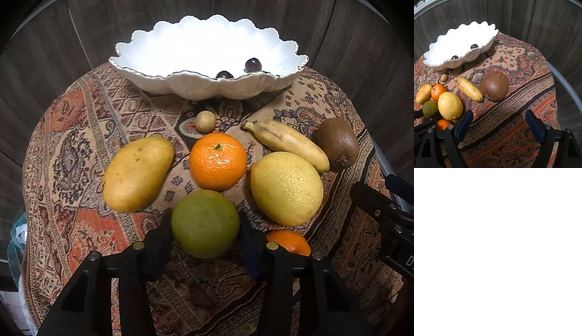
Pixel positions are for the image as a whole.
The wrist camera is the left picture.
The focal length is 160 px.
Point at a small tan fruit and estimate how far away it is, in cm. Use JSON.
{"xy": [206, 121], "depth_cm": 15.2}
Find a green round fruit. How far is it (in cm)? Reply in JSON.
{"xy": [205, 223], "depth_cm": 8.7}
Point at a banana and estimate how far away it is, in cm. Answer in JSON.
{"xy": [286, 144], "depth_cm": 13.7}
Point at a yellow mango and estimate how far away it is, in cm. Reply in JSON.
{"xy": [137, 173], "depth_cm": 11.2}
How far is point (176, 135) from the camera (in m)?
0.16
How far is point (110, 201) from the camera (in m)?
0.10
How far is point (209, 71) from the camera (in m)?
0.20
